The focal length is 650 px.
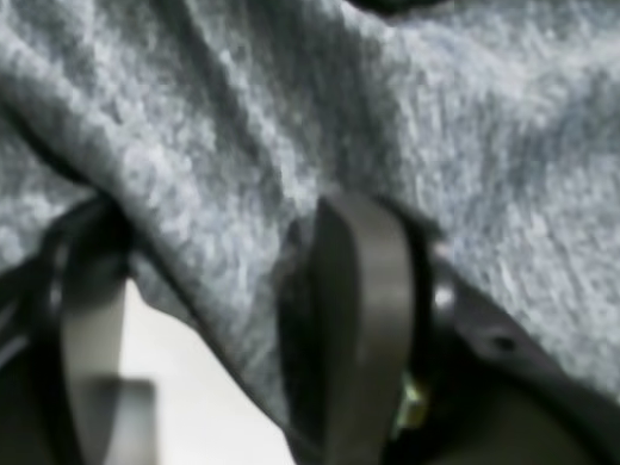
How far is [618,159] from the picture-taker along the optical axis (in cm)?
14.3

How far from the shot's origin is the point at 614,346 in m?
0.128

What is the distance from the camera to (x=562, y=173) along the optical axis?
139 mm

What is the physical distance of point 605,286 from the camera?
0.133 meters

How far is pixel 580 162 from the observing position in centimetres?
14.0

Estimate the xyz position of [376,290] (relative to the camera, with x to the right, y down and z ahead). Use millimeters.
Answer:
(8, 8, 87)

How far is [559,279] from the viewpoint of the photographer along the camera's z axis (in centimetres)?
13.4

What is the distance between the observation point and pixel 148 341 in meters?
0.122

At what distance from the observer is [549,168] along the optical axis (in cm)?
13.8

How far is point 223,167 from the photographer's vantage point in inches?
4.83
